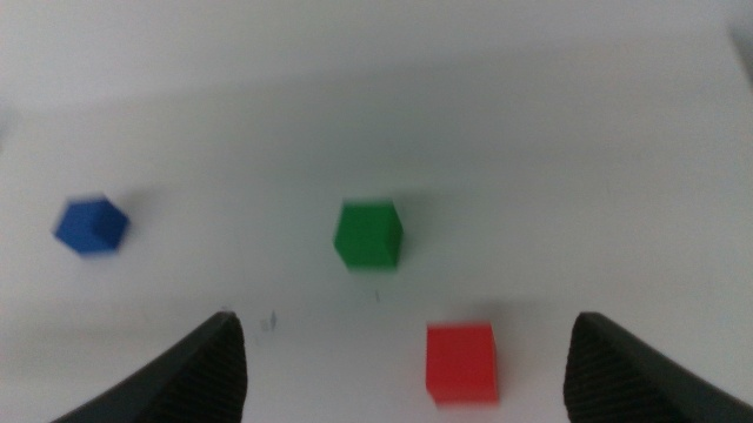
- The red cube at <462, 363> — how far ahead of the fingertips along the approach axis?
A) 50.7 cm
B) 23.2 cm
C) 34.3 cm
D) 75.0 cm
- B
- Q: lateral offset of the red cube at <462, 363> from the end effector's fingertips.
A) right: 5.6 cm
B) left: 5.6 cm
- A
